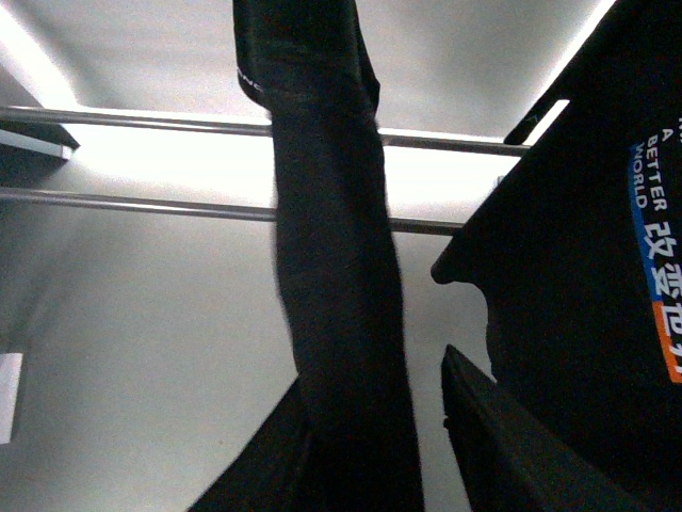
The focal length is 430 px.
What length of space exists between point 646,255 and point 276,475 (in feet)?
1.450

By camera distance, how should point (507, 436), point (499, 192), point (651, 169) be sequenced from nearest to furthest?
1. point (507, 436)
2. point (651, 169)
3. point (499, 192)

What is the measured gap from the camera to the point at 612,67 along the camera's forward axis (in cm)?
37.9

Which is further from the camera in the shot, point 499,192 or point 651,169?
point 499,192

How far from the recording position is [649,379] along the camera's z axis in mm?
396

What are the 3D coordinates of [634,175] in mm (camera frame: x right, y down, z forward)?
(277, -81, 396)

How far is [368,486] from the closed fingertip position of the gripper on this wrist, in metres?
0.032

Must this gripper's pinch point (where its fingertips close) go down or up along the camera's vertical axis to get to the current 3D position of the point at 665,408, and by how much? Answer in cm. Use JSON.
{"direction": "down", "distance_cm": 10.8}

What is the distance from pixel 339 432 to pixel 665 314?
42.0cm

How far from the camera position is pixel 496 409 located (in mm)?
75

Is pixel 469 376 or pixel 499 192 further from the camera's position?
pixel 499 192

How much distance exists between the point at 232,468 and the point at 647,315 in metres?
0.452

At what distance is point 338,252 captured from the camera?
2.75 inches

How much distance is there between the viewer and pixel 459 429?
71 mm

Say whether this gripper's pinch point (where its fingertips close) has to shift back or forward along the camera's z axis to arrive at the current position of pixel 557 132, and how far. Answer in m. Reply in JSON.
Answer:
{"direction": "forward", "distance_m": 0.348}

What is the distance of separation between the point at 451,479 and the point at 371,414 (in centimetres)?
1.7

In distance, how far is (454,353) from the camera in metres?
0.096

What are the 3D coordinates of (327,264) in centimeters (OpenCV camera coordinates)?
(-0.2, 0.0, 7.0)

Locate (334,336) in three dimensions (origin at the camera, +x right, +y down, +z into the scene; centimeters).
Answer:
(-0.1, 1.2, 6.9)

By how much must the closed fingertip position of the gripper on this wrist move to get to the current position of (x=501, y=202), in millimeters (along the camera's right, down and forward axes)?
(203, -100, 456)

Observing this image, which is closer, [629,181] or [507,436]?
[507,436]

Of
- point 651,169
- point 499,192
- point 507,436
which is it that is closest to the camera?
point 507,436

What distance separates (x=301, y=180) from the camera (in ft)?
0.238

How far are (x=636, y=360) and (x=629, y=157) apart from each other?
0.647 feet

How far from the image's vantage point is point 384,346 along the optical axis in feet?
0.232

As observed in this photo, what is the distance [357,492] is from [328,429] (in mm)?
14

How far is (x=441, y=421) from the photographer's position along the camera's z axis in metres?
0.073
